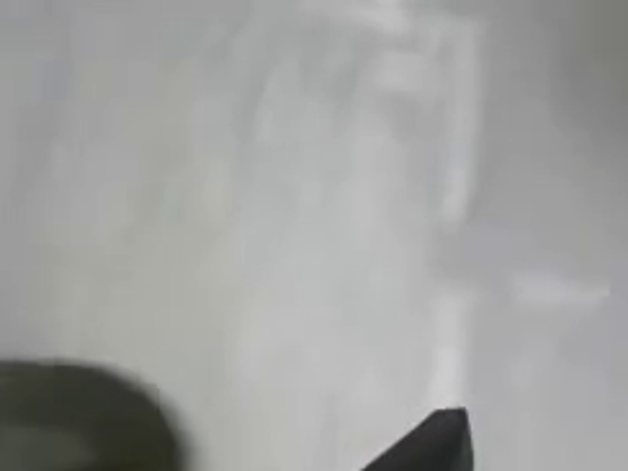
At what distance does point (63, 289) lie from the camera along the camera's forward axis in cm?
25.9

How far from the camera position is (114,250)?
26.5cm

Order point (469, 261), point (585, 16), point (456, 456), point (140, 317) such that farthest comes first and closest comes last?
point (585, 16) > point (469, 261) > point (140, 317) > point (456, 456)

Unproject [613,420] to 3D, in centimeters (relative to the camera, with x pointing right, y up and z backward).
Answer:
(10.5, -6.5, -27.9)

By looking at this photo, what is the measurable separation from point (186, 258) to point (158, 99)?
0.169 ft

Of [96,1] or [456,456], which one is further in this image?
[96,1]

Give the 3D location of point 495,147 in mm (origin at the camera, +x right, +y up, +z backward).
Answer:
(66, 32, -302)

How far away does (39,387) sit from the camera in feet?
0.81

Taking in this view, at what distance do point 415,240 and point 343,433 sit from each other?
0.226ft

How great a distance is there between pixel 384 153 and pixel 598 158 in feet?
0.28

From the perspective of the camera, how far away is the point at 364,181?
0.943 feet

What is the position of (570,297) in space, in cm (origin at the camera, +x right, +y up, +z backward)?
(9.1, -2.2, -29.0)

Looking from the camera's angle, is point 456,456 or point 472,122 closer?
point 456,456

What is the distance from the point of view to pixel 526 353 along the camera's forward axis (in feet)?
0.92

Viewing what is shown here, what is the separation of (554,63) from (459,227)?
0.08 metres

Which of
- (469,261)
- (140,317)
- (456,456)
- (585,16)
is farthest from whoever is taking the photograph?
(585,16)

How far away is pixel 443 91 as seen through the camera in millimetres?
304

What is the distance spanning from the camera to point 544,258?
0.959 ft

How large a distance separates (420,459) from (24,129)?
0.21 m

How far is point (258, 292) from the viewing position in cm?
26.9

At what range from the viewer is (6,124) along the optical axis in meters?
0.27

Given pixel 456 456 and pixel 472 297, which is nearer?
pixel 456 456
